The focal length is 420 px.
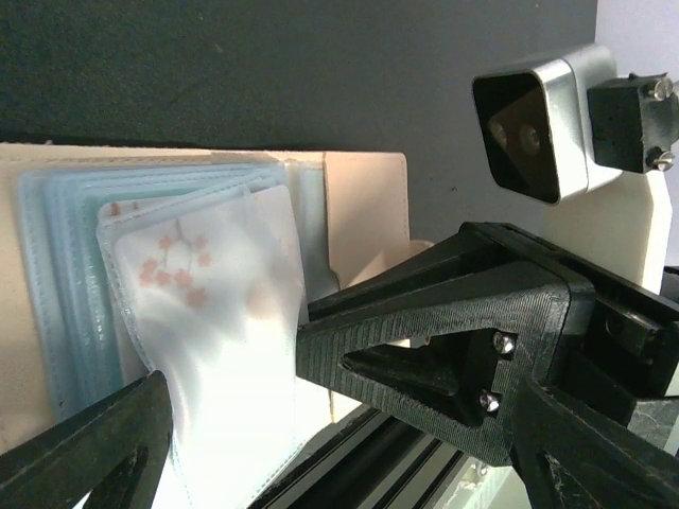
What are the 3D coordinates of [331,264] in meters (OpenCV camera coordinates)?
(-0.003, 0.002, 0.155)

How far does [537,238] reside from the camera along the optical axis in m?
0.159

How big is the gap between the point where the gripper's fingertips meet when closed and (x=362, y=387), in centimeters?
3.7

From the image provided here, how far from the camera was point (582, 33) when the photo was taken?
0.441 m

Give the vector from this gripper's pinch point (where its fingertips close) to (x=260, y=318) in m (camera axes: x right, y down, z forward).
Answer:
(-0.023, -0.016, 0.019)

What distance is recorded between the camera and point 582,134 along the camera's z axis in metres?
0.113

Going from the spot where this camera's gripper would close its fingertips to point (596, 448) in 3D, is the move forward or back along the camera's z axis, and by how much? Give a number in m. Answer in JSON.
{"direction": "back", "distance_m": 0.031}

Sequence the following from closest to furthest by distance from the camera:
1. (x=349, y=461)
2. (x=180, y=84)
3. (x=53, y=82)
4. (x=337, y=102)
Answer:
(x=53, y=82) → (x=180, y=84) → (x=337, y=102) → (x=349, y=461)

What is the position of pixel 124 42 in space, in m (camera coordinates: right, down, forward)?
(-0.050, -0.049, 0.094)

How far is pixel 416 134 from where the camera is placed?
0.198 m

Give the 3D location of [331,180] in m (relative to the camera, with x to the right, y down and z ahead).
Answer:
(-0.003, -0.028, 0.149)

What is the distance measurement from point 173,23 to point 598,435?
12.5cm

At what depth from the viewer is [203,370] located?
0.102 m

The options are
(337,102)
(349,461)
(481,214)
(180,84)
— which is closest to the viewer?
(180,84)

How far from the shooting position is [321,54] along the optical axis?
14.4 centimetres

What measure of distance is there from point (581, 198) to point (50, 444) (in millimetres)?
156

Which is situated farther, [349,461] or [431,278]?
[349,461]

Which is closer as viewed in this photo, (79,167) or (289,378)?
(79,167)

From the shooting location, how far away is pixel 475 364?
13.3cm

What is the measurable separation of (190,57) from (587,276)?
0.134 metres

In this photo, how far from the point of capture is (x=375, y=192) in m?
0.170

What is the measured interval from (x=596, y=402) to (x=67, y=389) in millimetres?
133

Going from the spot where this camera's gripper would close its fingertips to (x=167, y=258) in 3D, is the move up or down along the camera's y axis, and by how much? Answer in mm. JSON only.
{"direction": "up", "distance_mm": 33}

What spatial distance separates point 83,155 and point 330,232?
8.3cm

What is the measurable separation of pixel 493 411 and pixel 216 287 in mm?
92

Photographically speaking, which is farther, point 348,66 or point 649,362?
point 348,66

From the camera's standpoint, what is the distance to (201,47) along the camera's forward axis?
10.9 centimetres
